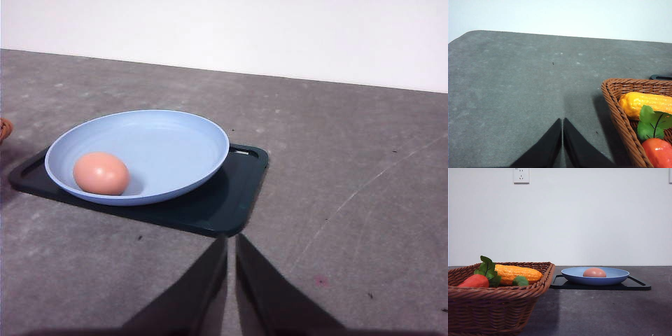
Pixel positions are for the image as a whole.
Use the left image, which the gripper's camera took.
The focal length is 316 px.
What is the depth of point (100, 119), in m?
0.418
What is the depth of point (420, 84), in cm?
65.4
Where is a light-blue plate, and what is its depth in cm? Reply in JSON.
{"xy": [176, 146], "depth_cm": 40.4}
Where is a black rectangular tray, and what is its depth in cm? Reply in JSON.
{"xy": [231, 203], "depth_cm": 32.5}
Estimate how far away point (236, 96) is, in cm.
59.7
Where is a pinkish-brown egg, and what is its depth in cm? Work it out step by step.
Pixel: (101, 174)
Endpoints: (73, 171), (129, 175)
Size in the image = sqrt((129 - 73)^2 + (175 - 171)^2) = 56 px
Real size: about 5.2 cm
Distance from the camera = focal length * real size / size in the image = 316 * 5.2 / 56 = 29.3 cm
